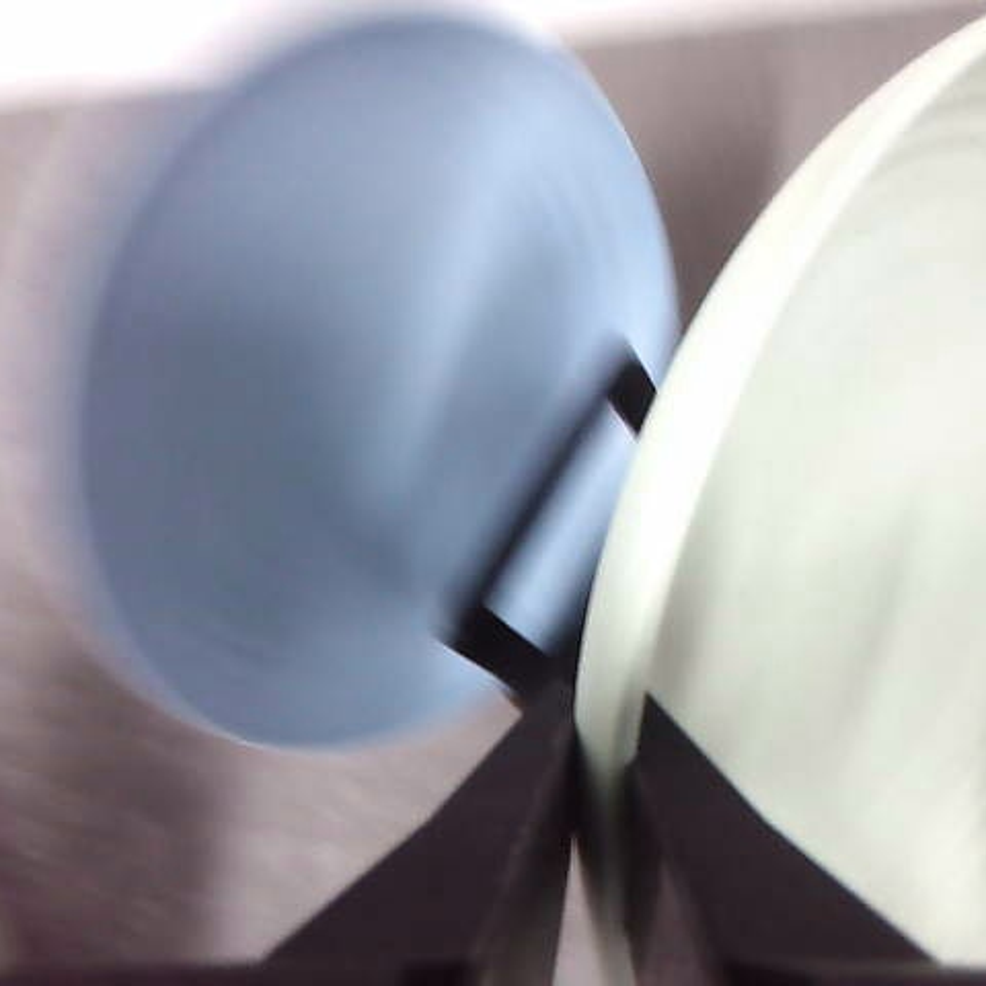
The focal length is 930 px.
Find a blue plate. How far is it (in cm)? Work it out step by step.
Position in the image: (376, 282)
Edge pixels: (169, 705), (535, 39)
Size in pixels = √((535 - 169)² + (705 - 39)²) = 760 px
True size ≈ 19.8 cm
Distance = focal length × true size / size in pixels = 930 × 19.8 / 760 = 24.2 cm
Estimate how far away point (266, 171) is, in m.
0.23
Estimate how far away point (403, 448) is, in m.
0.29
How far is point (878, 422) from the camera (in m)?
0.15
